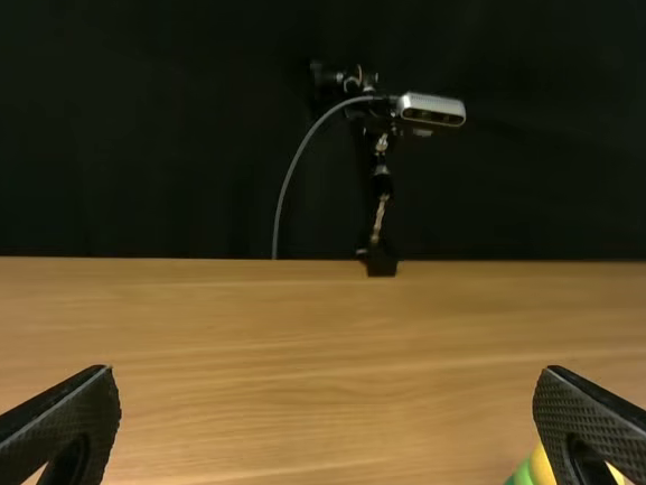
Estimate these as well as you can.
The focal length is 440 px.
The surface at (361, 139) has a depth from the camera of 70.4cm.
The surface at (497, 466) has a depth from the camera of 40.4cm.
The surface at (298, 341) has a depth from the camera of 51.9cm.
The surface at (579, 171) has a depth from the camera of 81.9cm.
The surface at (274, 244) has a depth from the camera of 67.3cm.
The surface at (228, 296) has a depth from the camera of 57.7cm.
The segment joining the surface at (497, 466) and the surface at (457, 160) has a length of 51.7cm.
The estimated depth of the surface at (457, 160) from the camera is 77.5cm.
